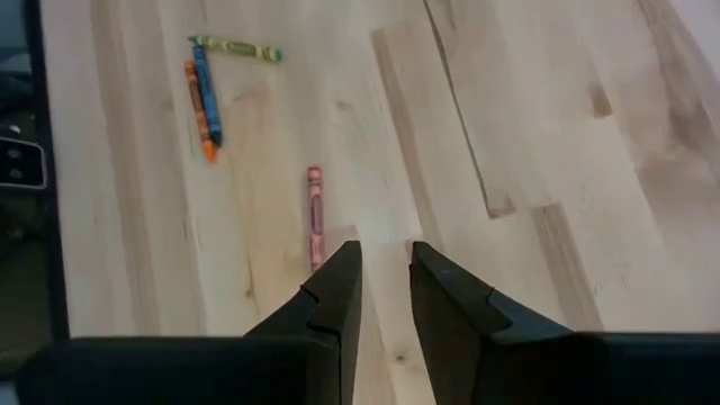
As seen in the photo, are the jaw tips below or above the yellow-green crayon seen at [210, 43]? Below.
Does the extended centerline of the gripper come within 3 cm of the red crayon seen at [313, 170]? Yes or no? No.
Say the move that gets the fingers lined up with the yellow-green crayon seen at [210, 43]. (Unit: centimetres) Left 13 cm, up 7 cm.
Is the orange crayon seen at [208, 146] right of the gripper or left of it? Left.
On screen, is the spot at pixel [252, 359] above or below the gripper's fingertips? Below.
